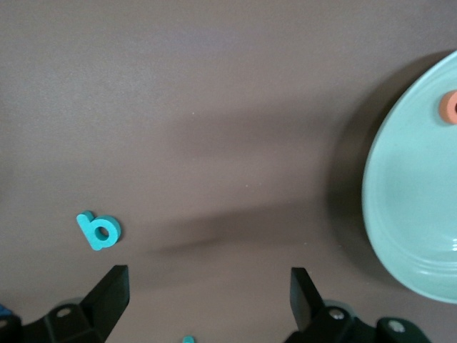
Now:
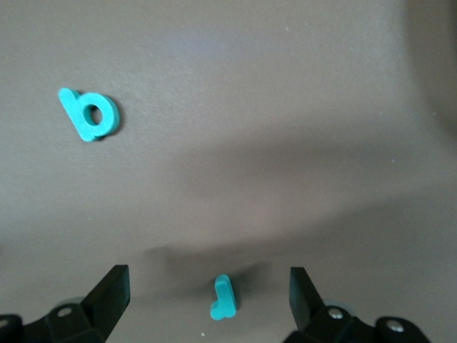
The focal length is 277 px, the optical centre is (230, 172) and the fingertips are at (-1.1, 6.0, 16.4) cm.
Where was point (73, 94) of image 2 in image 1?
[87, 217]
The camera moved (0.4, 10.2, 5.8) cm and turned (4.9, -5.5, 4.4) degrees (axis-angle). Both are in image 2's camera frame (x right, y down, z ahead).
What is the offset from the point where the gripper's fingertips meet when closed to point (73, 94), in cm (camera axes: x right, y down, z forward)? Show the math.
Match in image 1: (87, 217)
Lens distortion: small
Without the rotation = (87, 217) rotated by (-4.9, 5.5, -4.4) degrees = (121, 249)
Shift in y = 249 - 94 = 155 px
Pixels from centre = 249 - 172 = 77 px
Depth = (focal length · move down - pixels from centre · move ahead) / shift = (277 · 10.2 - 77 · 5.8) / 155 = (2825.4 - 446.6) / 155 = 2378.8 / 155 = 15.3 cm
Right of the camera = (x - centre x) · depth / focal length = (73 - 230) · 15.3 / 277 = -8.7 cm
Down from the camera = (y - centre y) · depth / focal length = (94 - 172) · 15.3 / 277 = -4.3 cm
Offset = (right, down, depth) - fingertips = (-8.7, -4.3, 15.3) - (-1.1, 6.0, 16.4) = (-7.6, -10.3, -1.1) cm
Between the fingers? no
